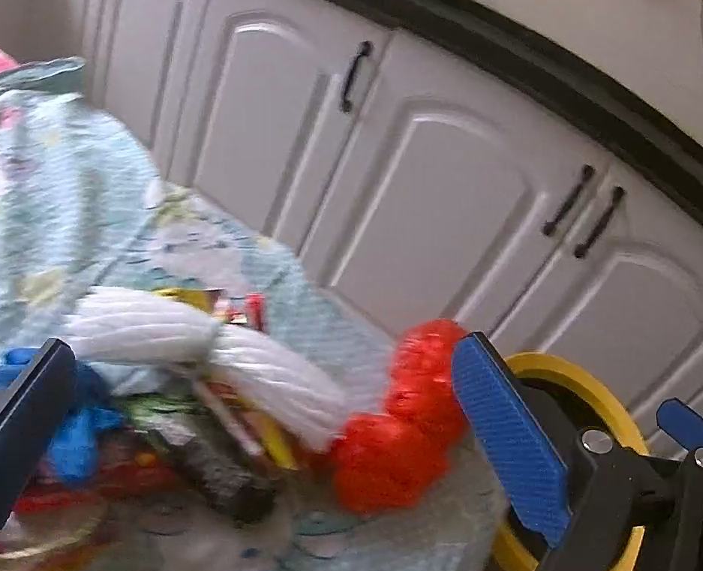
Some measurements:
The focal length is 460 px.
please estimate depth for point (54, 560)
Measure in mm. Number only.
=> 128
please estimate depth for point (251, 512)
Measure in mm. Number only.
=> 176
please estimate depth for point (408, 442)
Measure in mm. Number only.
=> 230
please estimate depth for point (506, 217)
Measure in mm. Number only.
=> 701
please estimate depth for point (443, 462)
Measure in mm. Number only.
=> 242
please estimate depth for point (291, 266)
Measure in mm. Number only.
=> 339
